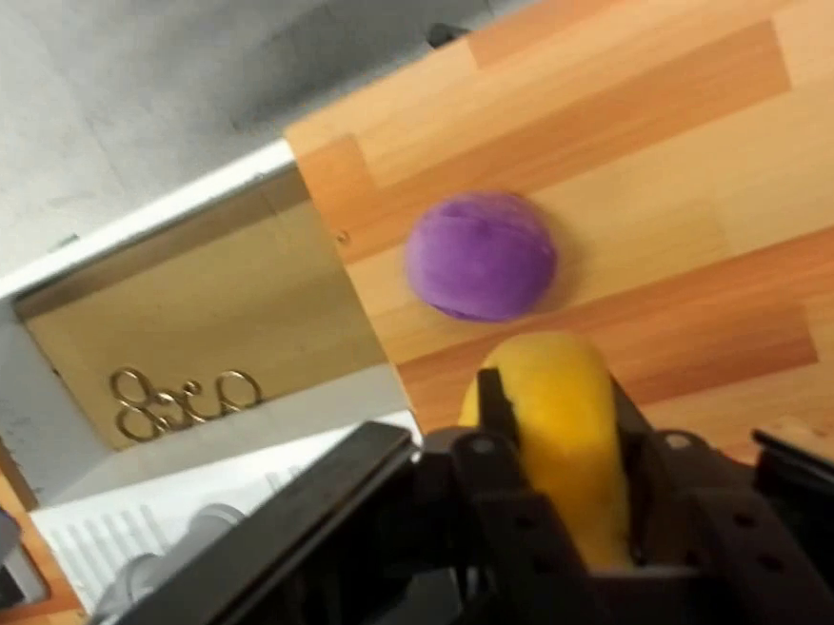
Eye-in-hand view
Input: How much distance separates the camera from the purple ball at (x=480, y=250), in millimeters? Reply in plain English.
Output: The z-distance from the camera to the purple ball at (x=480, y=250) is 297 mm.
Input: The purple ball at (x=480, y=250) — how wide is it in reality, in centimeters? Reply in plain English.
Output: The purple ball at (x=480, y=250) is roughly 6.7 cm across.
